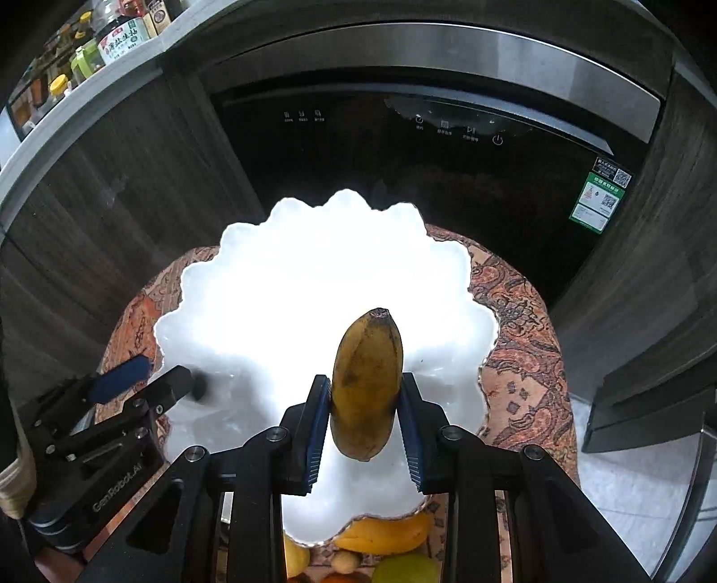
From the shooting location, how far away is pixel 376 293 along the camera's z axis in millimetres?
256

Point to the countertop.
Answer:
[75, 130]

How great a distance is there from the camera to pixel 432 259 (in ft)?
0.718

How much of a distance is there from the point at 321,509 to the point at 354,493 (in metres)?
0.025

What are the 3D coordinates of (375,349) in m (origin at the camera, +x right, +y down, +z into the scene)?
(0.005, 0.014, 0.097)

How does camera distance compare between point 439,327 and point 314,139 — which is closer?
point 439,327

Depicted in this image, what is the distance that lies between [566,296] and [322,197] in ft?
1.367

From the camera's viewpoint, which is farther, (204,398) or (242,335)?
(242,335)

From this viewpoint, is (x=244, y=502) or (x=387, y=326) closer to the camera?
(x=244, y=502)

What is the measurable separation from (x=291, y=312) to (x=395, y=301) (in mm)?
101

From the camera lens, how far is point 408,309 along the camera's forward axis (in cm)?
24.1

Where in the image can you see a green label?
(599, 202)

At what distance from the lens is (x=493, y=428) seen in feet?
0.631

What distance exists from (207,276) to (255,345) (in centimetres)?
8.8

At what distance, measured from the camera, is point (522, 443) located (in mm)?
179

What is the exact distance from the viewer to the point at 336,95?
0.250 metres

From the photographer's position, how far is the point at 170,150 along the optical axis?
34.2 centimetres

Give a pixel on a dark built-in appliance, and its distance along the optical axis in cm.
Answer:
(403, 171), 31.1 cm

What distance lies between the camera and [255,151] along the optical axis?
40.1cm

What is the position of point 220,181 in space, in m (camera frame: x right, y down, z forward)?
(-0.294, -0.264, 0.475)
